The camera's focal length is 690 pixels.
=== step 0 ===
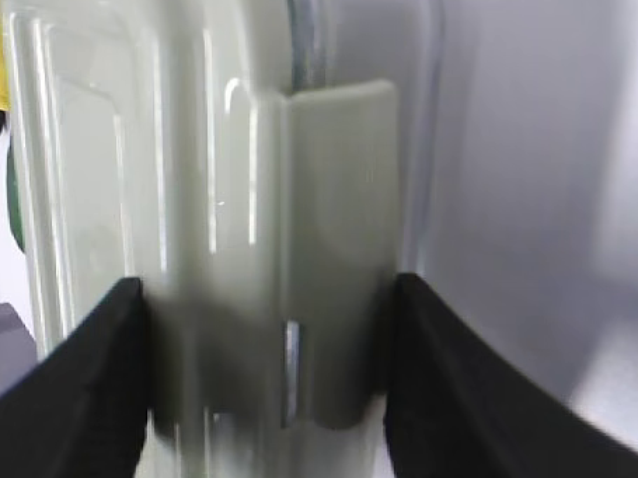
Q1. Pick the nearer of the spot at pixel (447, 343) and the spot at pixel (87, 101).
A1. The spot at pixel (447, 343) is nearer the lens.

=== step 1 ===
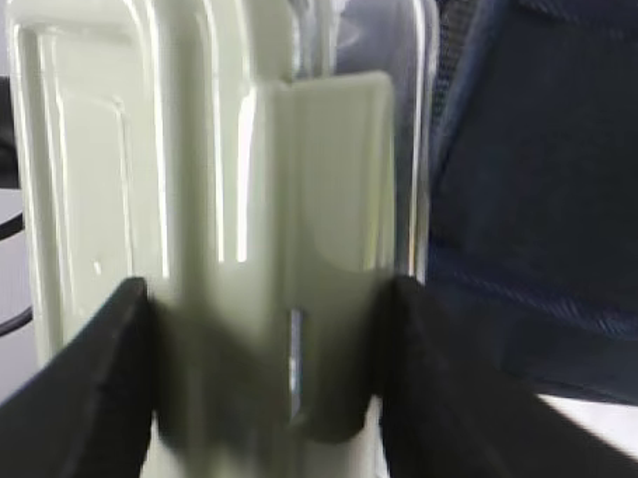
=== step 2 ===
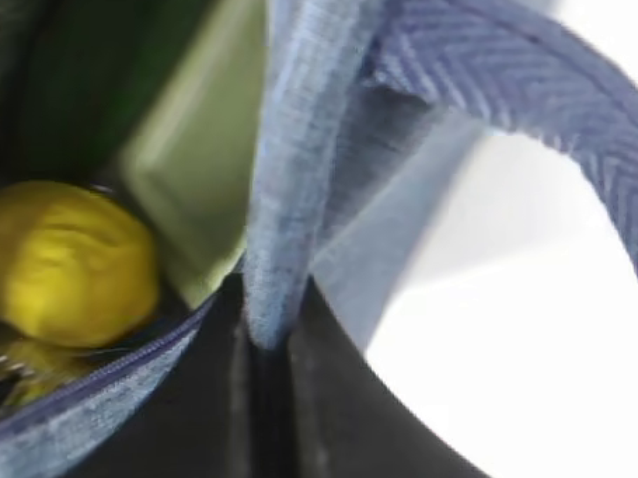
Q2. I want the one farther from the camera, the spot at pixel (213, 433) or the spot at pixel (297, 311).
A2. It's the spot at pixel (297, 311).

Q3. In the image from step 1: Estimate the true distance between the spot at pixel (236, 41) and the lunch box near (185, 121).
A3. Straight line: 1.4 cm.

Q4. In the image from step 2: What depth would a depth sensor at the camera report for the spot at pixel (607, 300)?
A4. The depth is 23.3 cm.

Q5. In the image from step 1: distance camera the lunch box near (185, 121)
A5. 9.6 cm.

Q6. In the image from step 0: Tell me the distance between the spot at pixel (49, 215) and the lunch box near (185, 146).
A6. That's roughly 6.4 cm.

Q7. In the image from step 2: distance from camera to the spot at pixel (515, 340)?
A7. Depth: 24.6 cm.

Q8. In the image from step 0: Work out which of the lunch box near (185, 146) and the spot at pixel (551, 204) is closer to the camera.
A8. The lunch box near (185, 146) is nearer the lens.

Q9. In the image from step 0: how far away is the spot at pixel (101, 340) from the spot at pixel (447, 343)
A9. Looks like 4.7 cm.

